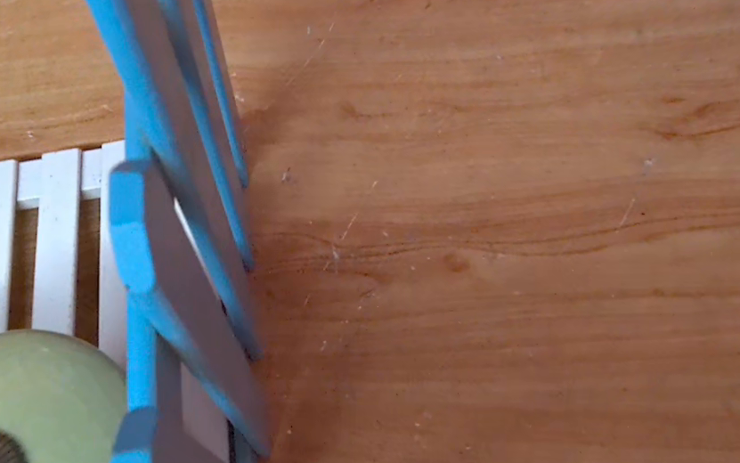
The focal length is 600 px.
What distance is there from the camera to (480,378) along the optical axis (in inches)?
9.80

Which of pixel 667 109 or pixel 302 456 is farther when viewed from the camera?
pixel 667 109

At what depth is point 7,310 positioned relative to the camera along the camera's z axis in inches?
8.89

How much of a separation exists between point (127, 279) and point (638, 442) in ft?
0.697

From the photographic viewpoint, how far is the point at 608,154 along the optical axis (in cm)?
29.3

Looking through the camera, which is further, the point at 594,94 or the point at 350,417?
the point at 594,94

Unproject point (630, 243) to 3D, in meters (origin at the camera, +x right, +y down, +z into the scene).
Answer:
(0.094, 0.008, 0.277)

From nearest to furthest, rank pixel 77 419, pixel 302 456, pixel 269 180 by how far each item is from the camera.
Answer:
1. pixel 77 419
2. pixel 302 456
3. pixel 269 180

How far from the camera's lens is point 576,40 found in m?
0.316

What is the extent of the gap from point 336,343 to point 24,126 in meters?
0.192

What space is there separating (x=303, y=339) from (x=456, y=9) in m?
0.166

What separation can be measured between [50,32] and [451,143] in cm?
21.7

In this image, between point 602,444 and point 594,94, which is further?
point 594,94

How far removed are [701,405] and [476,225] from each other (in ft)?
0.315

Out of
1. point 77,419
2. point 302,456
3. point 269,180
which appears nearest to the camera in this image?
point 77,419

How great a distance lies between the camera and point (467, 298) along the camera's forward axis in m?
0.262

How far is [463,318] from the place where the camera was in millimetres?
259

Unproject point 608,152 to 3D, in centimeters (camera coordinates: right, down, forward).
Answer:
(8.9, -2.6, 29.3)

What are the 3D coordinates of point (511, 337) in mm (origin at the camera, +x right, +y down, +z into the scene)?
(51, 40, 257)

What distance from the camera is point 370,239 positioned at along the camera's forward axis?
271 mm

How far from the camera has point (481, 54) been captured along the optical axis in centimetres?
31.2

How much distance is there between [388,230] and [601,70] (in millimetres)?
110

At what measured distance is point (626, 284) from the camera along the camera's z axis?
0.269m
